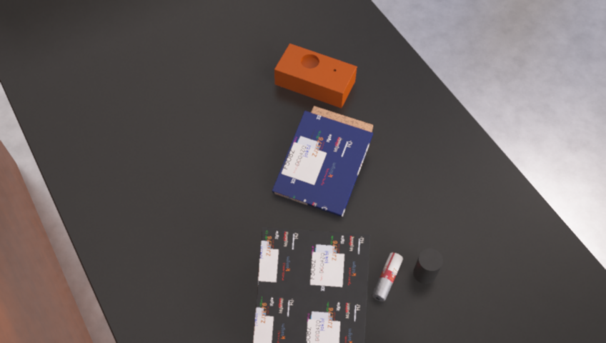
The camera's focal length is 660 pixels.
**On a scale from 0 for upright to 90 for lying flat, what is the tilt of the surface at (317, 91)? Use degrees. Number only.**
0

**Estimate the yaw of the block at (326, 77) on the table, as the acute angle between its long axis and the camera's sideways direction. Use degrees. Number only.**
24

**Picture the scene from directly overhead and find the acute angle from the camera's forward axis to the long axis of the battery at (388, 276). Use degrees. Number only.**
24

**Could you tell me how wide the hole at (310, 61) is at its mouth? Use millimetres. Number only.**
29

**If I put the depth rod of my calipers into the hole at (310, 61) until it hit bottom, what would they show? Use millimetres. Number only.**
7

